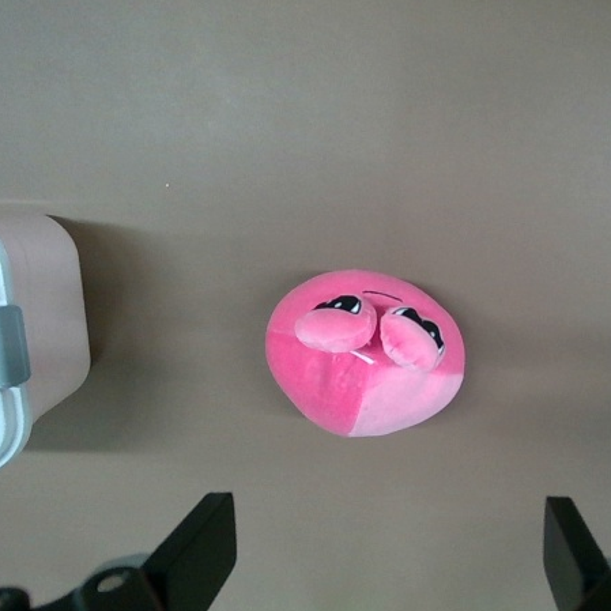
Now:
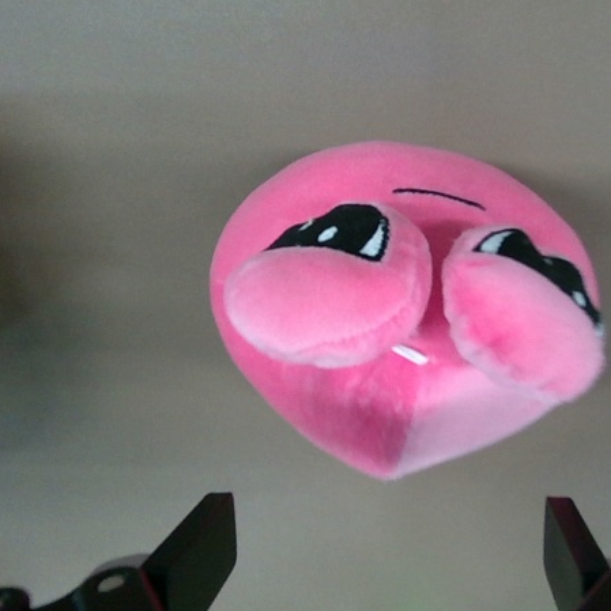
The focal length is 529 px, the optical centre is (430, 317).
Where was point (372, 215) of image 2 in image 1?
[354, 299]
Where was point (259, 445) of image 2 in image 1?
[264, 450]
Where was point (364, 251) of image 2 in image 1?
[352, 310]
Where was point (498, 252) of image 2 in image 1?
[401, 314]
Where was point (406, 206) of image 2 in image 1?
[368, 297]
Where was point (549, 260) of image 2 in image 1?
[423, 320]
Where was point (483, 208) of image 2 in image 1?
[401, 301]
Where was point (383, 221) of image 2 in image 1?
[358, 301]
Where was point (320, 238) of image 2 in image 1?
[335, 306]
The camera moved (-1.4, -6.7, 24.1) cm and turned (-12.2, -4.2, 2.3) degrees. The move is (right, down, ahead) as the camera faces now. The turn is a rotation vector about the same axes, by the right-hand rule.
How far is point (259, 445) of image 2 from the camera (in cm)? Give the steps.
Match in image 1: (264, 450)
Lens distortion: small
Without the rotation = (264, 450) rotated by (12.2, 4.2, -2.3) degrees = (313, 339)
Parallax in y = 339 − 445 = -106 px
Pixels from centre = 339 − 317 = 22 px
Depth = (focal length × move down − pixels from centre × move ahead) / parallax = (529 × (-6.7) − 22 × 24.1) / (-106) = (-3544.3 − 530.2) / (-106) = -4074.5 / (-106) = 38.4 cm
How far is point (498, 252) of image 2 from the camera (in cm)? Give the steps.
Match in image 1: (401, 314)
Lens distortion: small
Without the rotation = (401, 314) rotated by (12.2, 4.2, -2.3) degrees = (437, 200)
Parallax in x = 437 − 498 = -61 px
Pixels from centre = 437 − 430 = 7 px
Depth = (focal length × move right − pixels from centre × move ahead) / parallax = (529 × (-1.4) − 7 × 24.1) / (-61) = (-740.6 − 168.7) / (-61) = -909.3 / (-61) = 14.9 cm
